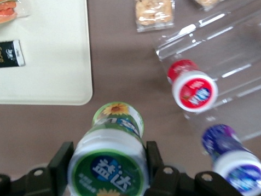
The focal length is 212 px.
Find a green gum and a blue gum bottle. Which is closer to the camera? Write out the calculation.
Green gum: pixel (109, 166), depth: about 12.8 cm
Blue gum bottle: pixel (236, 161), depth: about 24.0 cm
Compare the depths: 12.8 < 24.0
Answer: green gum
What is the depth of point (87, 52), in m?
0.44
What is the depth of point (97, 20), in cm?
42.3
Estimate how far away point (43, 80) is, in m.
0.47
